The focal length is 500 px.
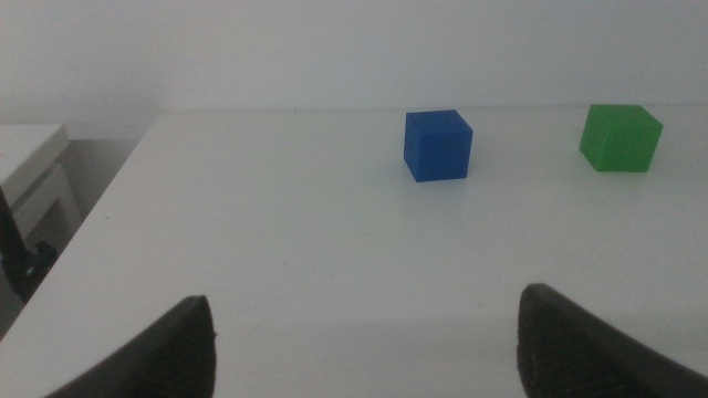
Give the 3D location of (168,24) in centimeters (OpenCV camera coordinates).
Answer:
(-20.9, -19.8, 57.0)

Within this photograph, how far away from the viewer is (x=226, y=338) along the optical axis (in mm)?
315

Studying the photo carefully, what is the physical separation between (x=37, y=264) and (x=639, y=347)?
1.521 feet

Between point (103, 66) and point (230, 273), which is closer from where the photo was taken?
point (230, 273)

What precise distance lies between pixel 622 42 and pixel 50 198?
69.5 centimetres

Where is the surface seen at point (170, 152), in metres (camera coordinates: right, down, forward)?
(-0.196, -0.051, 0.540)

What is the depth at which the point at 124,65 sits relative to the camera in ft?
1.94

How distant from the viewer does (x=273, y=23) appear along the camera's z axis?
57.2 centimetres

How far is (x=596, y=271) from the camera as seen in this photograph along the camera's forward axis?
37.2 cm

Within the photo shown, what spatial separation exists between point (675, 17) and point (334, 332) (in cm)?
56.6

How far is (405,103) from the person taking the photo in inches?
24.85

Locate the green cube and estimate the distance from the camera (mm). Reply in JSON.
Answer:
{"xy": [622, 137], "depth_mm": 476}

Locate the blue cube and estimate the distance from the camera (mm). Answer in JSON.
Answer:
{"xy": [438, 144], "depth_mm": 462}

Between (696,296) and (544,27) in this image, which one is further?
(544,27)

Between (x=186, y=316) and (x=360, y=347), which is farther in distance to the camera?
(x=360, y=347)

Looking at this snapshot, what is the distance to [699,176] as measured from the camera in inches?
19.53

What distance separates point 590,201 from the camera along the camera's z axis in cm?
45.6

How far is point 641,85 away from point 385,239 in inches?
17.57

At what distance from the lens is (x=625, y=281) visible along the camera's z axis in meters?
0.36
